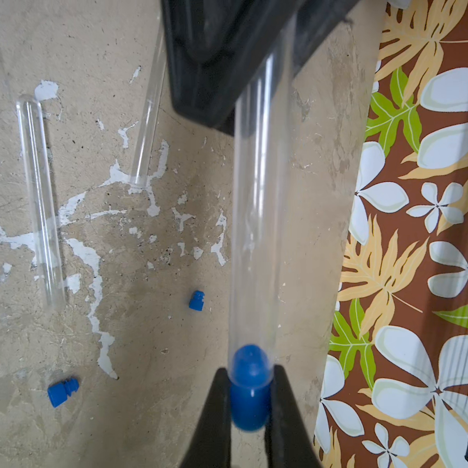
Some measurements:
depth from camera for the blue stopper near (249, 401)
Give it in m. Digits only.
0.08

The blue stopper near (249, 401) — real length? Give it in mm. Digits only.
25

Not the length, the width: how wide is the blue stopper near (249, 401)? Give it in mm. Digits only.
12

